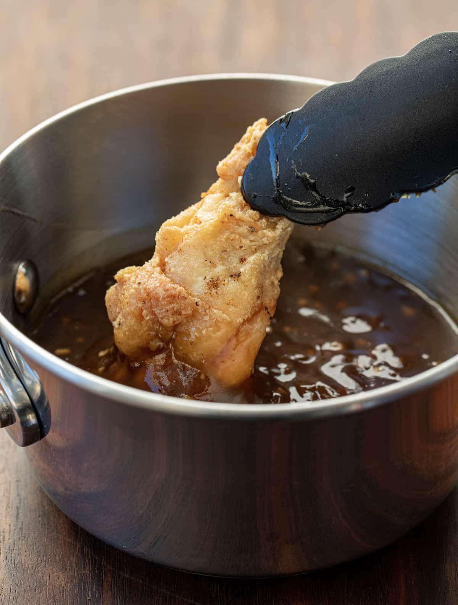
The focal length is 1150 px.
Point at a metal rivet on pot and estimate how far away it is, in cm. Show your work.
Pixel: (25, 286)
Endpoints: (22, 314), (28, 261)
Span in the image = √((28 − 22)² + (314 − 261)²) = 53 px
Actual span ≈ 1.6 cm
Depth = focal length × actual span ÷ span in the image = 1150 × 1.6 ÷ 53 = 34.7 cm
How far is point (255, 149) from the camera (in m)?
0.308
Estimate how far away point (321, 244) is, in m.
0.382
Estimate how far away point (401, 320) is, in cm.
35.1
